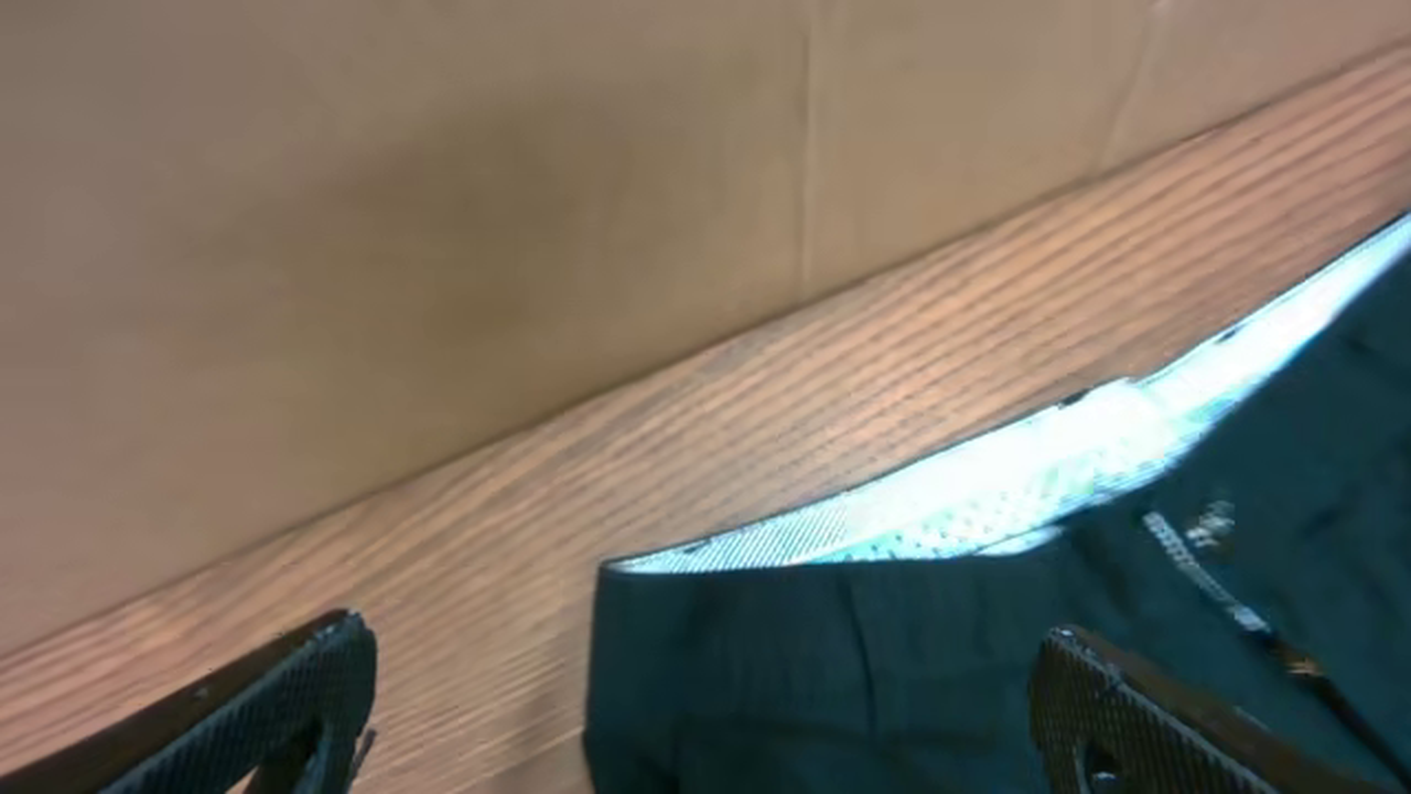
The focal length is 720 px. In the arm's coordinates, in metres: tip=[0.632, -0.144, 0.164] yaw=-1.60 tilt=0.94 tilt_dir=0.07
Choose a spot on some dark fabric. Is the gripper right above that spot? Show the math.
Dark fabric: at (816, 676)
Going straight down, the gripper lands at: (765, 722)
Offset right in the image ≈ 0.019 m
Offset up in the image ≈ 0.015 m
Image right, in the arm's axes = (cos(yaw), sin(yaw)) = (cos(-1.60), sin(-1.60)) = (-0.029, -1.000)
Image up, in the arm's axes = (-sin(yaw), cos(yaw)) = (1.000, -0.029)
Move = offset right · image right + offset up · image up = 0.019 · (-0.029, -1.000) + 0.015 · (1.000, -0.029) = (0.014, -0.019) m
Target = tip + move = (0.632, -0.144) + (0.014, -0.019) = (0.646, -0.163) m
Length of the move = √(0.014² + (-0.019)²) = 0.024 m
Lined up (within 0.02 m)? 0.024 ≥ 0.02, so no
